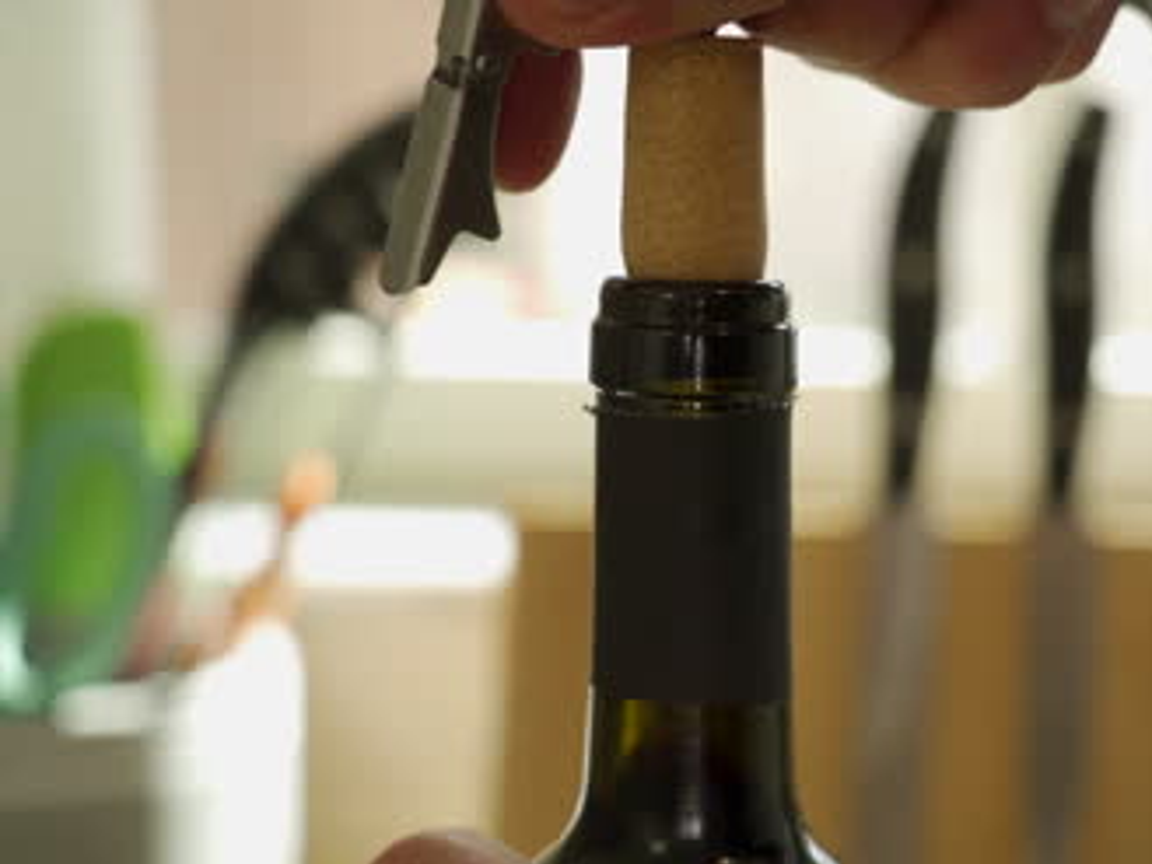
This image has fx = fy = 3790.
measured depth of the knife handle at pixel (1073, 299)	41.7 inches
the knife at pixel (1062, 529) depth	41.3 inches
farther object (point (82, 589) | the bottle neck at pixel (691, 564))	point (82, 589)
